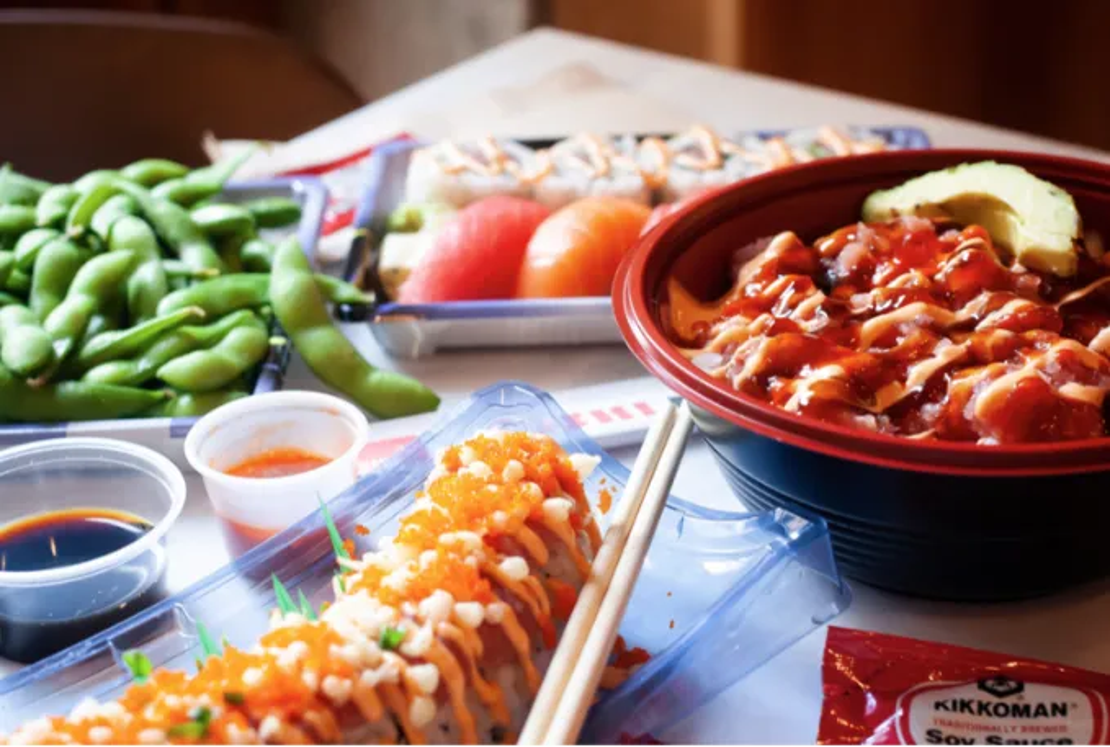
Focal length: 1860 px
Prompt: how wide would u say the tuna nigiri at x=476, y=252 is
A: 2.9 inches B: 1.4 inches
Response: B

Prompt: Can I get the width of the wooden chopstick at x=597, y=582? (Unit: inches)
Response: 0.2 inches

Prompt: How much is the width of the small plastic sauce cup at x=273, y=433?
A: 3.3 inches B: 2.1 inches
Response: B

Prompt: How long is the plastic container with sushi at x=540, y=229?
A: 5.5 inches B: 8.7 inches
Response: B

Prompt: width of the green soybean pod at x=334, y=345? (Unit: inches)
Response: 0.6 inches

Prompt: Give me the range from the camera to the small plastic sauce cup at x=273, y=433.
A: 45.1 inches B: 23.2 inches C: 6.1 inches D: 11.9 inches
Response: B

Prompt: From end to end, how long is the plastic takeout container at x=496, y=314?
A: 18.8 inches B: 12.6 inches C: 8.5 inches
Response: C

